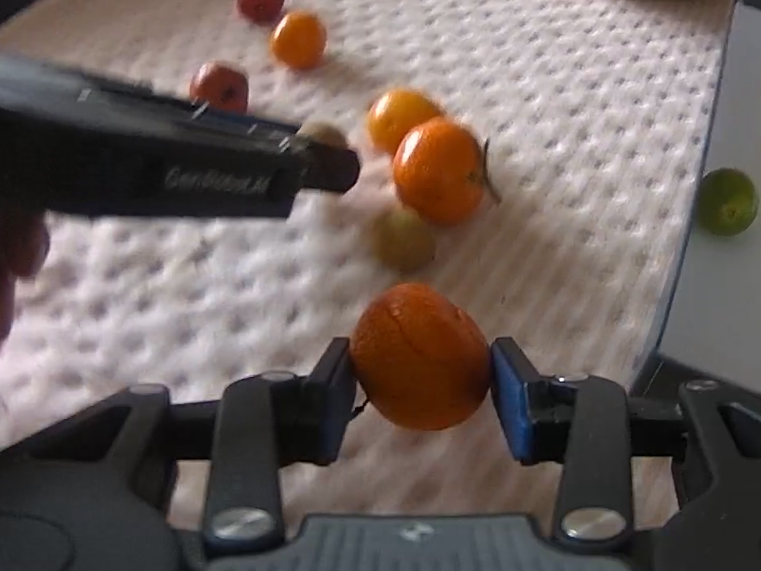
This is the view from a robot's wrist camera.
Since the yellowish fruit located at 403,238 won't move, the grey box located at 686,266 must go to the left in the image to meet it.
To get to the spot where the orange mandarin located at 420,357 is, the yellowish fruit located at 403,238 should go, by the camera's axes, 0.6 centimeters right, 1.8 centimeters down and 11.2 centimeters back.
toward the orange mandarin, the camera-relative depth direction for the grey box located at 686,266: closer
